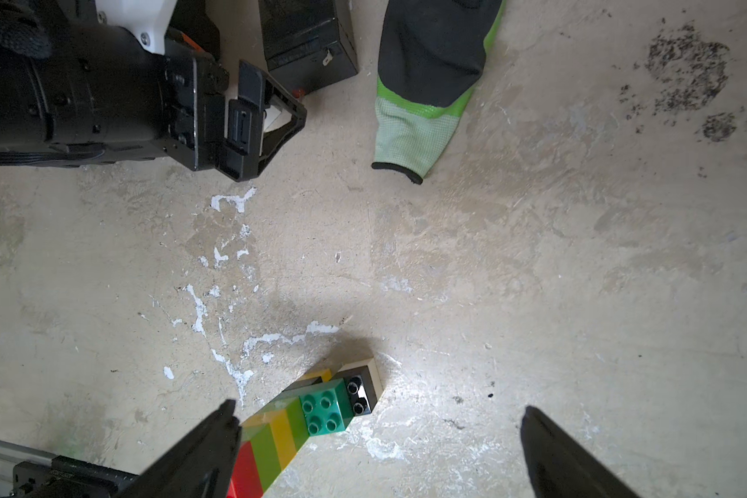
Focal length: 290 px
For pointing straight at the small black box at pixel (307,27), is the needed shift up or down in the camera frame? Answer in JSON.
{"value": "up"}
How far forward must the end effector still travel before its fingertips come level with the small black box at pixel (307,27), in inches? Answer in JSON.
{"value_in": 9.0}
Side offset from my fingertips to the small black box at pixel (307,27), in inches? Answer in JSON. Use signs: + is right.
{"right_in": -2.2}
